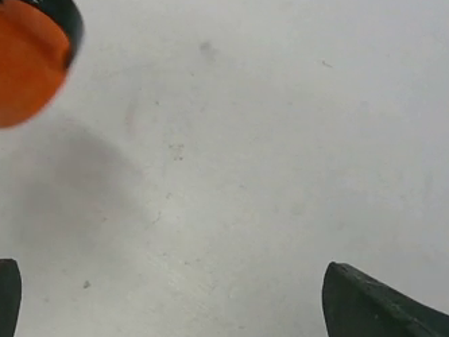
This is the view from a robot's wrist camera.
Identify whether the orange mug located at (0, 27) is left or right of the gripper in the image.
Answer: Left.
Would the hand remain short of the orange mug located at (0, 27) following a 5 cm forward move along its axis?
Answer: Yes.
